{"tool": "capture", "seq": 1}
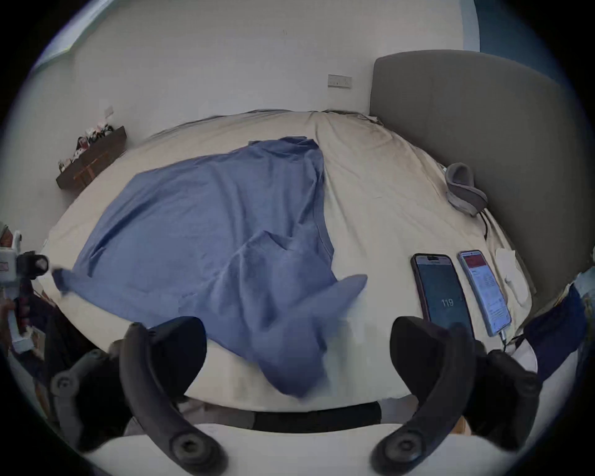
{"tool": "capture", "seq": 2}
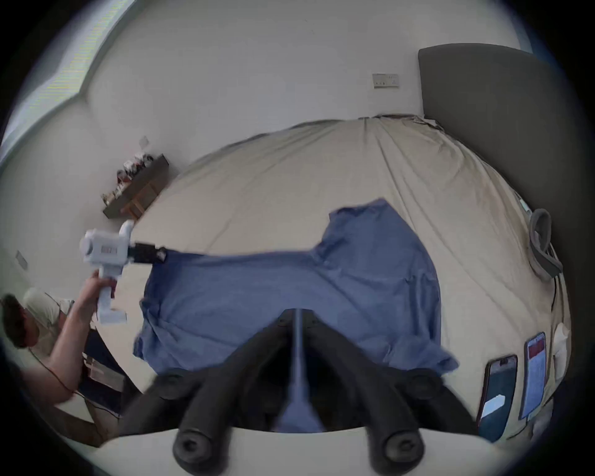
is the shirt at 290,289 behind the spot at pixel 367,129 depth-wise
No
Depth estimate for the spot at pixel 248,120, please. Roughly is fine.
Depth: 96 centimeters.
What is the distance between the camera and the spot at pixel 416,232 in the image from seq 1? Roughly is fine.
Close to 27 centimeters.
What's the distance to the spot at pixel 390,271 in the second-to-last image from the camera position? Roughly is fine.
That's 22 centimeters.
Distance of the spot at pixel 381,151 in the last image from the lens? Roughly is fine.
That's 47 centimeters.
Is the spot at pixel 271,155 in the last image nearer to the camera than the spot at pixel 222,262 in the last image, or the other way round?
The closer one is the spot at pixel 222,262 in the last image.
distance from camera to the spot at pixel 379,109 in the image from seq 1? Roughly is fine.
Somewhere near 89 centimeters.
